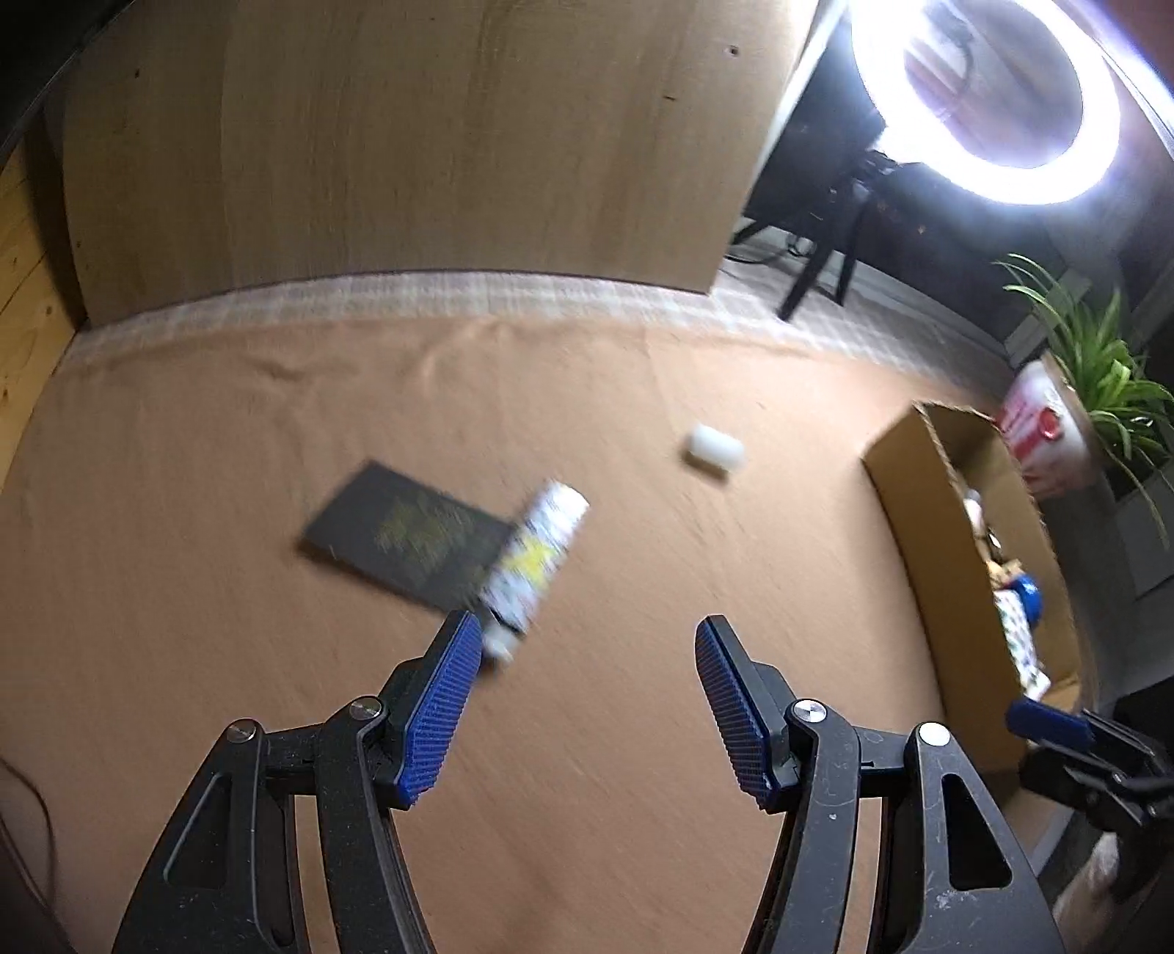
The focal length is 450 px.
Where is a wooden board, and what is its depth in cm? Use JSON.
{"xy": [412, 147], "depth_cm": 20.1}
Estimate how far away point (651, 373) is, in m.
0.269
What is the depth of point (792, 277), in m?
0.421
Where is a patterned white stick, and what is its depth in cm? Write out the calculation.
Location: (536, 566)
Opposite edges: (499, 556), (549, 583)
Span in the image = √((549 − 499)² + (583 − 556)²) = 57 px
Physical span ≈ 2.3 cm
Depth = focal length × physical span ÷ span in the image = 450 × 2.3 ÷ 57 = 18.2 cm
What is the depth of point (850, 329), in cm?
40.1
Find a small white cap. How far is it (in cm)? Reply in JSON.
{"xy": [714, 446], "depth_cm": 24.0}
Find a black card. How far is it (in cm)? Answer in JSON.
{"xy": [404, 536], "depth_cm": 18.2}
